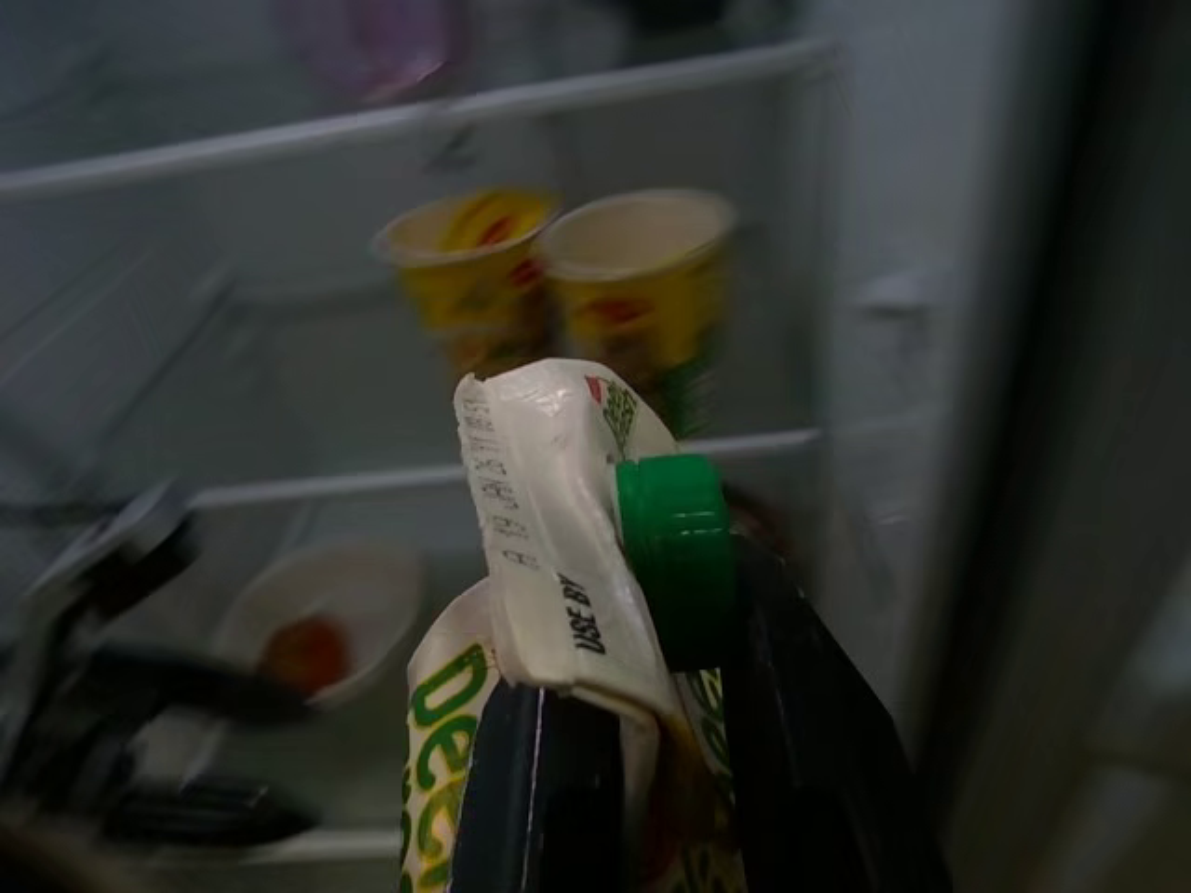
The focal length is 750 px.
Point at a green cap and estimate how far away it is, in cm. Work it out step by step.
Pixel: (672, 553)
Endpoints: (666, 457), (695, 670)
Size in the image = √((695 - 666)² + (670 - 457)²) = 215 px
Real size ≈ 2.6 cm
Depth = focal length · real size / size in the image = 750 · 2.6 / 215 = 9.1 cm
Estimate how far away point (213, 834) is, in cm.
27.4
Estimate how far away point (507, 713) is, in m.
0.067
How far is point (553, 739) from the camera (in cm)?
6.4
